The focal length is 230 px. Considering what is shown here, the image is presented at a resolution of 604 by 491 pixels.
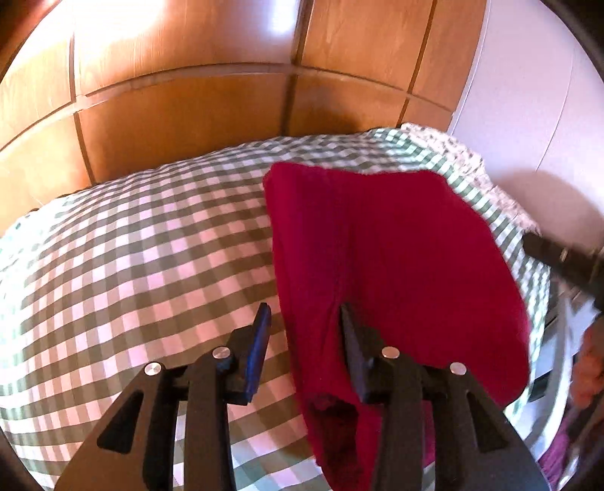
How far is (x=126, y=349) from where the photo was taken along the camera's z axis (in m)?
0.122

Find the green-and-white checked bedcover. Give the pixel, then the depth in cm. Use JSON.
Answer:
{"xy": [132, 257], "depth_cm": 16.9}

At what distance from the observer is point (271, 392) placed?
128 mm

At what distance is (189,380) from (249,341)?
2.9 cm

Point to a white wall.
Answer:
(528, 94)

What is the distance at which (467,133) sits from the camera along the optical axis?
0.662 meters

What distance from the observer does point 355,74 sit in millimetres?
389

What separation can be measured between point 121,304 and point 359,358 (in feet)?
0.576

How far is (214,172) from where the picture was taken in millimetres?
266

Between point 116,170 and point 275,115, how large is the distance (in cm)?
31.3

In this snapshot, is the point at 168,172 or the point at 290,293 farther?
the point at 168,172

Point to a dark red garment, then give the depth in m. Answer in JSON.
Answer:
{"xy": [396, 257], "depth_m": 0.150}

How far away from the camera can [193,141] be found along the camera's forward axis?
1.125 ft

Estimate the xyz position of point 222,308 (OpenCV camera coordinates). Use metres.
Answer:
(-0.057, 0.041, 0.163)

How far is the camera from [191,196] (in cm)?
23.1

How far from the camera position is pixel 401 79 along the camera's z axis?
1.457 ft

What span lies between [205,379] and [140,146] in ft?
1.286

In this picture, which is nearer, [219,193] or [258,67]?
[219,193]

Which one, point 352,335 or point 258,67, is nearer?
point 352,335

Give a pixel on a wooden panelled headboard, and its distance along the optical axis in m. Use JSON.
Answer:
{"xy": [188, 109], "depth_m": 0.296}

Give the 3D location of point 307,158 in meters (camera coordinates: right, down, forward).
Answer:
(0.013, -0.143, 0.329)
